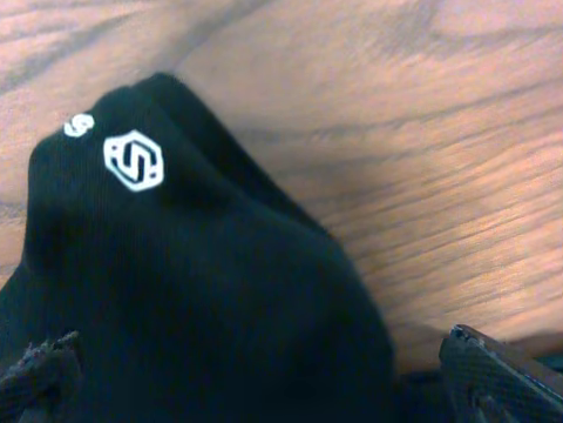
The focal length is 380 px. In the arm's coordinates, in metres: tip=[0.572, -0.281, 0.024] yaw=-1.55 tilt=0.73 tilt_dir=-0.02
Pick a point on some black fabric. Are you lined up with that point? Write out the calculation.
Black fabric: pixel (199, 282)
Where the gripper would land if lowered straight down: (258, 341)
Error right in the image: about -0.019 m
Error up in the image: about 0.017 m
Image right, in the arm's axes = (cos(yaw), sin(yaw)) = (cos(-1.55), sin(-1.55)) = (0.021, -1.000)
Image up, in the arm's axes = (-sin(yaw), cos(yaw)) = (1.000, 0.021)
Move = error right * image right + error up * image up = -0.019 * (0.021, -1.000) + 0.017 * (1.000, 0.021) = (0.017, 0.019) m
Goal = tip + move = (0.572, -0.281) + (0.017, 0.019) = (0.589, -0.262) m
Length of the move = sqrt(0.017^2 + 0.019^2) = 0.025 m
Lined up (within 0.02 m)? 0.025 >= 0.02, so no
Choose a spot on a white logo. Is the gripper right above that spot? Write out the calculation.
White logo: pixel (133, 153)
Where the gripper would land if lowered straight down: (258, 341)
Error right in the image: about -0.044 m
Error up in the image: about 0.060 m
Image right, in the arm's axes = (cos(yaw), sin(yaw)) = (cos(-1.55), sin(-1.55)) = (0.021, -1.000)
Image up, in the arm's axes = (-sin(yaw), cos(yaw)) = (1.000, 0.021)
Move = error right * image right + error up * image up = -0.044 * (0.021, -1.000) + 0.060 * (1.000, 0.021) = (0.059, 0.045) m
Goal = tip + move = (0.572, -0.281) + (0.059, 0.045) = (0.631, -0.236) m
Length of the move = sqrt(0.059^2 + 0.045^2) = 0.074 m
Lined up (within 0.02 m)? 0.074 >= 0.02, so no
